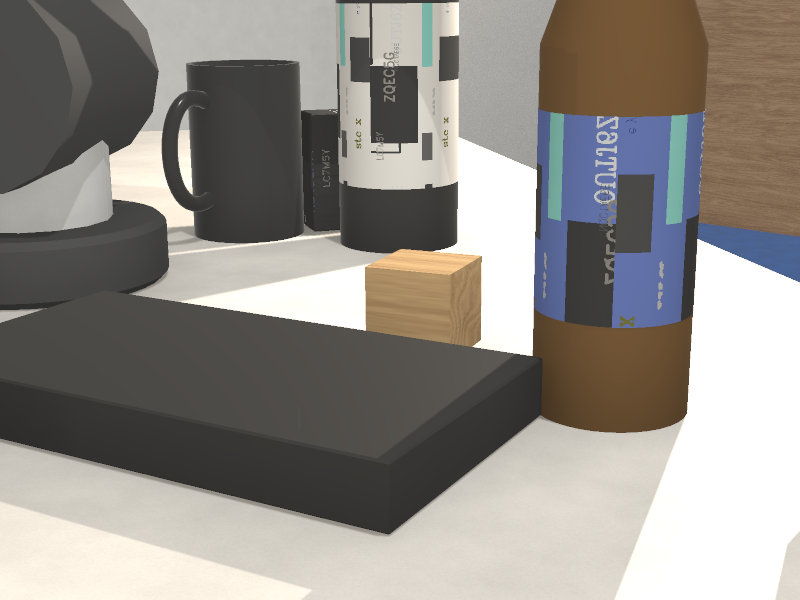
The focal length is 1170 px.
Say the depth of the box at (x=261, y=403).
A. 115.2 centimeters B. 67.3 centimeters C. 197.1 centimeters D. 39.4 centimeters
D
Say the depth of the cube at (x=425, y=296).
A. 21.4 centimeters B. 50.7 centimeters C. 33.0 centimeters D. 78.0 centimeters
B
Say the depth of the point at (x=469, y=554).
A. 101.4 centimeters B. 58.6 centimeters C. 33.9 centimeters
C
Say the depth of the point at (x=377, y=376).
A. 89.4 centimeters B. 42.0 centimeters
B
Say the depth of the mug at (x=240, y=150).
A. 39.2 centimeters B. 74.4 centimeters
B
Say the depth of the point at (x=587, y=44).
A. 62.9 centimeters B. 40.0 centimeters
B
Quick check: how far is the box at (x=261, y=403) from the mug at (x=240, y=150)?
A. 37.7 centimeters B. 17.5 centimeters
A
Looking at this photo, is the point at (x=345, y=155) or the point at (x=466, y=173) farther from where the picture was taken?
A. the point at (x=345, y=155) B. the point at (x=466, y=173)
B
